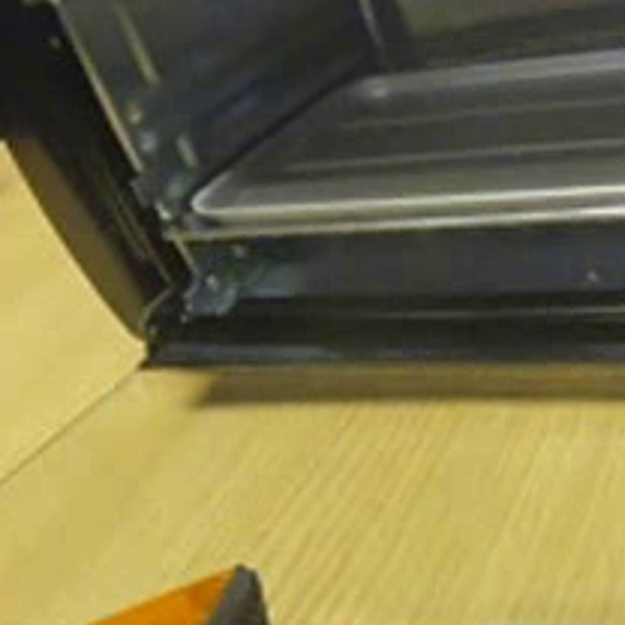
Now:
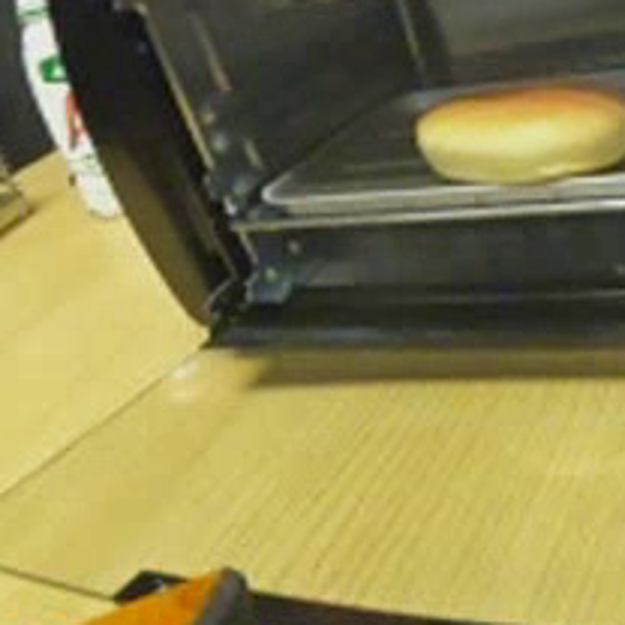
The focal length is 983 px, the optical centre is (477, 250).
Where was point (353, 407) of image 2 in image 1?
[304, 430]
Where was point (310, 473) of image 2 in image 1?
[262, 500]
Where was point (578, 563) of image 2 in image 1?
[551, 618]
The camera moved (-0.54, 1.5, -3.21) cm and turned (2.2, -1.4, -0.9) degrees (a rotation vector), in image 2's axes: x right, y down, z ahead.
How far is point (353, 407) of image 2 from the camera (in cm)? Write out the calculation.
In image 1: (304, 430)
Lens distortion: too large to triangulate
Depth ≈ 35.8 cm
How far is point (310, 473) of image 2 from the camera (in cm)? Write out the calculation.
In image 1: (262, 500)
Lens distortion: too large to triangulate
Depth ≈ 32.1 cm
